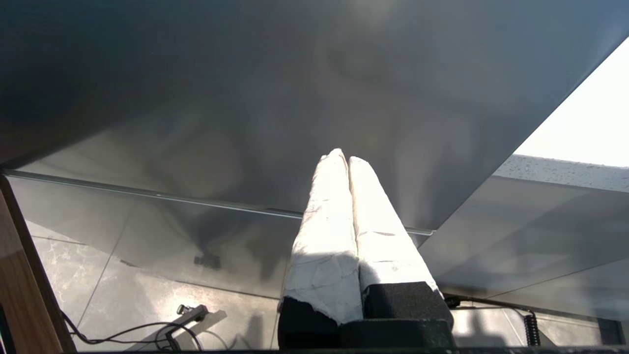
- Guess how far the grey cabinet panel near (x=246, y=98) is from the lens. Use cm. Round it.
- approx. 17 cm
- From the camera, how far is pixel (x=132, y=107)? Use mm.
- approx. 196 mm
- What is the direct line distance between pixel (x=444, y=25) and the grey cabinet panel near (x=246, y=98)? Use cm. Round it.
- approx. 10 cm
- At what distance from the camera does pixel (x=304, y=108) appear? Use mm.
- approx. 170 mm
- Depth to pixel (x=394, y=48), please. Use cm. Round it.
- approx. 13 cm
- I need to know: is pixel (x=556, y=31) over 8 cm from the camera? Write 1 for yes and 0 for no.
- 1
